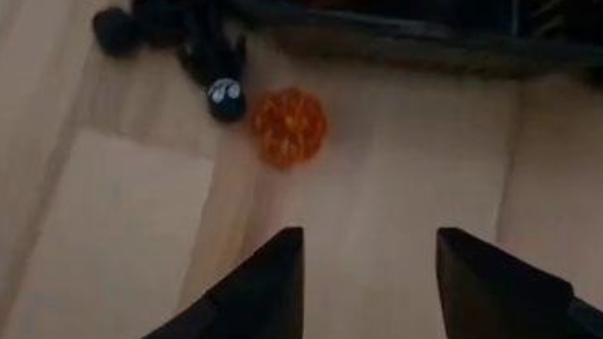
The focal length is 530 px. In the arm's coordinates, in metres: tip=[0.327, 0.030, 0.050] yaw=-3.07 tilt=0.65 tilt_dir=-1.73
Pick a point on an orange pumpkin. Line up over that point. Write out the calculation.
Orange pumpkin: at (288, 123)
Spot straight below the gripper: (337, 275)
Gap right in the picture ≈ -0.017 m
Gap up in the picture ≈ 0.046 m
Picture right, in the arm's axes = (cos(yaw), sin(yaw)) = (cos(-3.07), sin(-3.07)) = (-0.997, -0.072)
Picture up, in the arm's axes = (-sin(yaw), cos(yaw)) = (0.072, -0.997)
Move = gap right × picture right + gap up × picture up = -0.017 × (-0.997, -0.072) + 0.046 × (0.072, -0.997) = (0.020, -0.045) m
Goal = tip + move = (0.327, 0.030) + (0.020, -0.045) = (0.347, -0.015) m
Distance to move = √(0.020² + (-0.045)²) = 0.049 m
Lined up before the move (within 0.02 m)? 0.049 ≥ 0.02, so no
